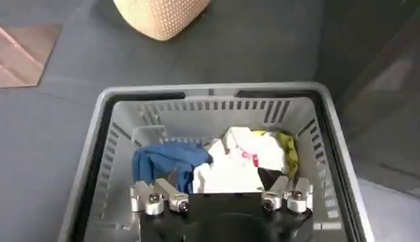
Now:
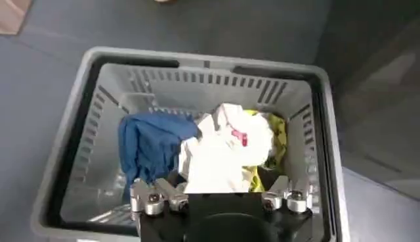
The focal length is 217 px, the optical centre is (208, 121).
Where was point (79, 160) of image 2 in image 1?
[97, 196]
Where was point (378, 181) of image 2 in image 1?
[401, 191]
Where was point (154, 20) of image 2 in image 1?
[158, 57]
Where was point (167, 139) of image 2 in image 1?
[180, 167]
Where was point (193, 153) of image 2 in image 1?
[206, 178]
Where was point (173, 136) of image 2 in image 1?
[185, 164]
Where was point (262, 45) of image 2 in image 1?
[262, 68]
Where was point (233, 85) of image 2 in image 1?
[238, 108]
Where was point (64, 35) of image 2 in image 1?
[78, 81]
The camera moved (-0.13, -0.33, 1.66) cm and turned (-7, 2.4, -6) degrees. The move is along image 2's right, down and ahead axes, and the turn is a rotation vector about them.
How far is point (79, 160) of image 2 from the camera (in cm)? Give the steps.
Match in image 1: (97, 196)
Lens distortion: small
With the camera's turn undone = (97, 196) rotated by (7, -2.4, 6) degrees = (83, 157)
Disparity in x = 83 - 79 = 4 px, too small to triangulate
Estimated depth ~ 38.9 cm
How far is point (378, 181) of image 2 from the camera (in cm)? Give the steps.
Match in image 1: (401, 191)
Lens distortion: small
With the camera's turn undone = (401, 191) rotated by (7, -2.4, 6) degrees = (373, 179)
Disparity in x = 373 - 378 = -5 px, too small to triangulate
Estimated depth ~ 56.0 cm
